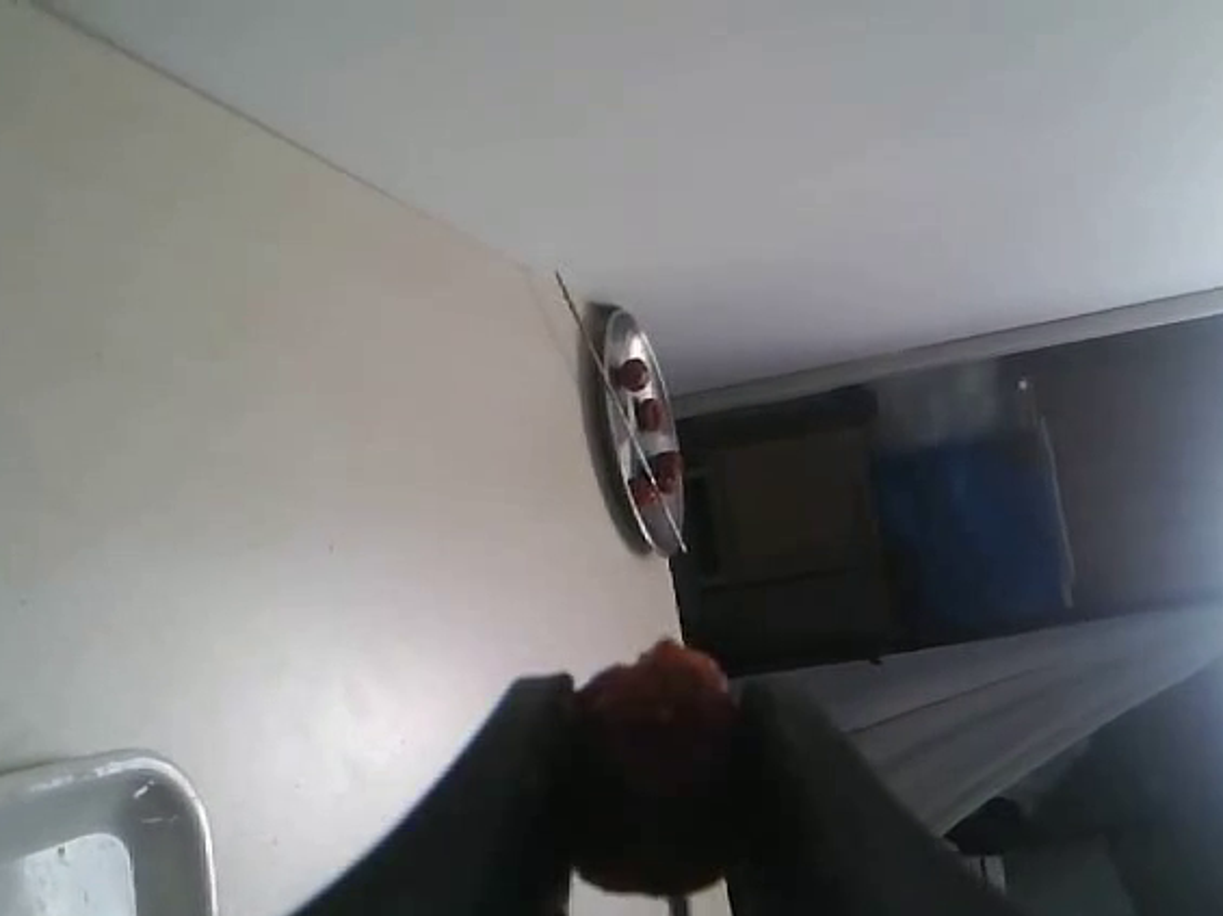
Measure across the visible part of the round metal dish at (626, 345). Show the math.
Actual size ≈ 20.0 cm
Opposite edges: (617, 310), (666, 554)
Size in the image = √((666 - 617)² + (554 - 310)²) = 249 px
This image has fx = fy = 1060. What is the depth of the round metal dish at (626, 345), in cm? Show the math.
Depth = focal length · actual size / size in the image = 1060 · 20.0 / 249 = 85.1 cm
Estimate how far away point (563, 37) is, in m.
0.395
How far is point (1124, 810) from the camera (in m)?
3.065
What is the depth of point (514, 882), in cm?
8.5
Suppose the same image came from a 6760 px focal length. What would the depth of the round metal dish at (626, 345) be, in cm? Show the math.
Depth = focal length · actual size / size in the image = 6760 · 20.0 / 249 = 543.0 cm
